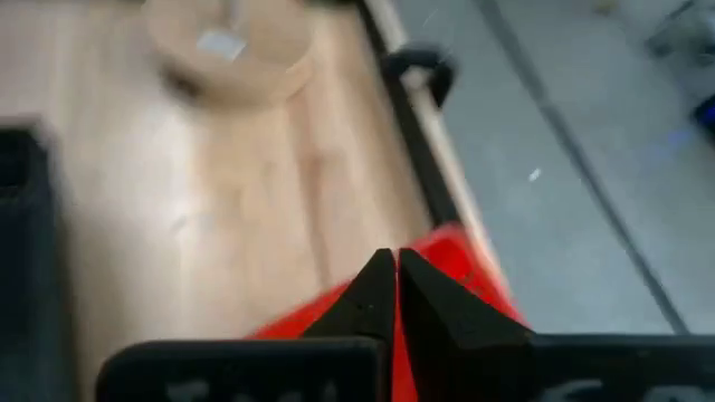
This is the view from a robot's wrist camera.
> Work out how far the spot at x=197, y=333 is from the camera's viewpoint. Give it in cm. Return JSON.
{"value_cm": 21.4}
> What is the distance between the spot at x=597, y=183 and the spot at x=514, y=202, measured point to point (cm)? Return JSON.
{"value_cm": 45.3}
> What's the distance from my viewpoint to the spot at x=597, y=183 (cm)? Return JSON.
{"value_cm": 153.8}
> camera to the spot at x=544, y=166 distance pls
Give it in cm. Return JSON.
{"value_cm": 151.2}
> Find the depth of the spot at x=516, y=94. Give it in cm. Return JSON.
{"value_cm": 168.4}
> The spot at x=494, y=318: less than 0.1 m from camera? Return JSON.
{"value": true}
